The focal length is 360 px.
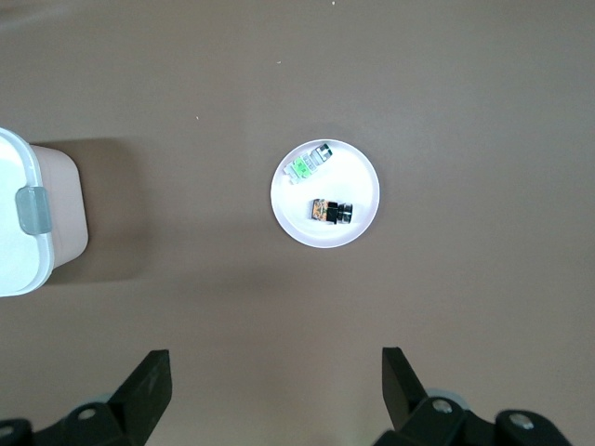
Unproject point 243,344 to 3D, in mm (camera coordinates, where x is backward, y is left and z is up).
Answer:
(-672, 106, -224)

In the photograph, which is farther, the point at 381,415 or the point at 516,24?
the point at 381,415

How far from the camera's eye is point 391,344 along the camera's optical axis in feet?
2.177

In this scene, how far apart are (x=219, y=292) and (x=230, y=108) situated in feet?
1.072

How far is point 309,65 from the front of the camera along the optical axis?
59.8 centimetres

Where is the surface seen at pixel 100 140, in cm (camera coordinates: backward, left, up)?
(-62.5, 34.8, 14.7)

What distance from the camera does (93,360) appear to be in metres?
0.686

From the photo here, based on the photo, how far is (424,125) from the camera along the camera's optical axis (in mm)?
607

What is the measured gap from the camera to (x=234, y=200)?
0.634 m

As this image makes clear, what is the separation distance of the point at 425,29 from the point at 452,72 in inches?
3.25

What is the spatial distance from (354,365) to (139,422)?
1.989 feet

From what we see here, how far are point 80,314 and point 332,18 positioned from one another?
697 mm

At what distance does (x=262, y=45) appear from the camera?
59.5cm

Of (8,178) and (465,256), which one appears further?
(465,256)

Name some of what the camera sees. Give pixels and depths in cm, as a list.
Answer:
- switch (330, 212): 61.0 cm
- plate (352, 176): 61.9 cm

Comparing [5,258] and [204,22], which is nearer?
[5,258]

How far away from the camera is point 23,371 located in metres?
0.693

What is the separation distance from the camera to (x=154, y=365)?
13.4 cm
